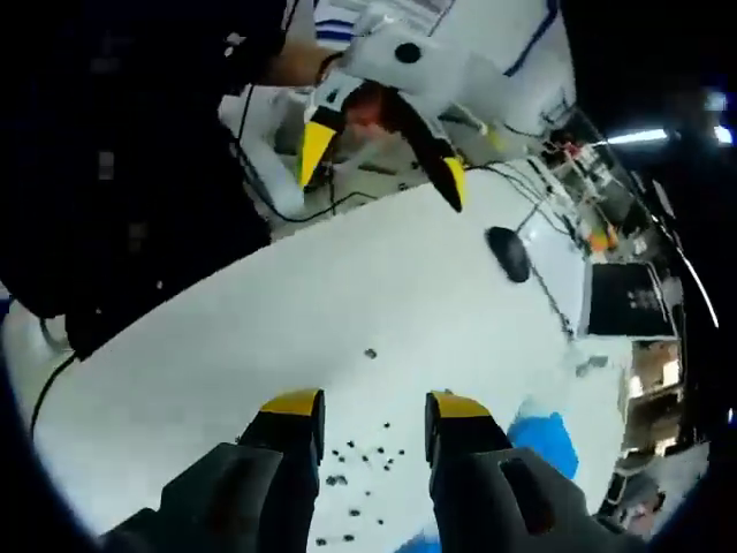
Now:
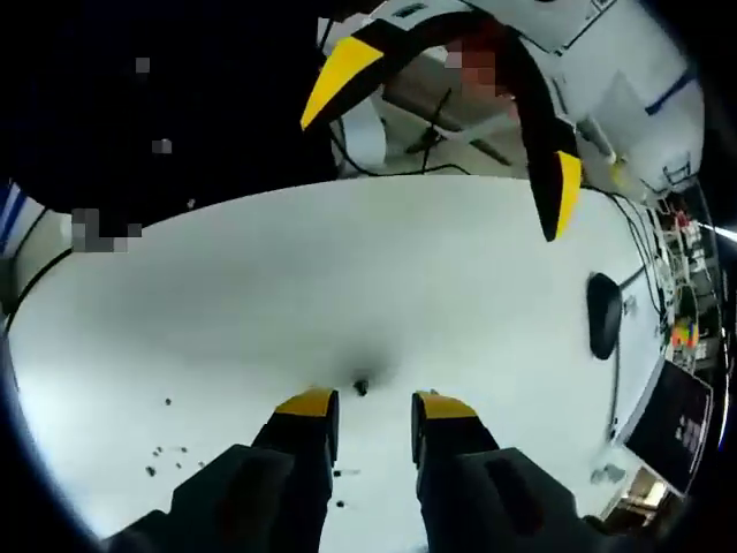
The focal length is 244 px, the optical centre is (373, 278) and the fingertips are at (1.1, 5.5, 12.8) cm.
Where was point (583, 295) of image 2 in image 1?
[488, 248]
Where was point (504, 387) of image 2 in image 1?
[455, 336]
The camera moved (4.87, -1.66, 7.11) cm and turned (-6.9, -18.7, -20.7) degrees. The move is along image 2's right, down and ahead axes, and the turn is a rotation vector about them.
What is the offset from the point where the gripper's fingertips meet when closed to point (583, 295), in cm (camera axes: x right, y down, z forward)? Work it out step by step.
Same point in image 1: (488, 248)
Lens distortion: too large to triangulate
Depth by eye: about 19.2 cm
Right of the camera: about 22.8 cm
Down from the camera: about 1.9 cm
Offset = (right, down, depth) - fingertips = (22.8, 1.9, 19.2) - (1.1, 5.5, 12.8) = (21.7, -3.6, 6.4) cm
Between the fingers? no
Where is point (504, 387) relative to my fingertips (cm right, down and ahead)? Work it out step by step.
Same point in image 1: (455, 336)
Lens distortion: too large to triangulate
Depth by eye: about 15.4 cm
Right of the camera: about 10.0 cm
Down from the camera: about 8.4 cm
Offset = (right, down, depth) - fingertips = (10.0, 8.4, 15.4) - (1.1, 5.5, 12.8) = (8.9, 2.9, 2.6) cm
Between the fingers? no
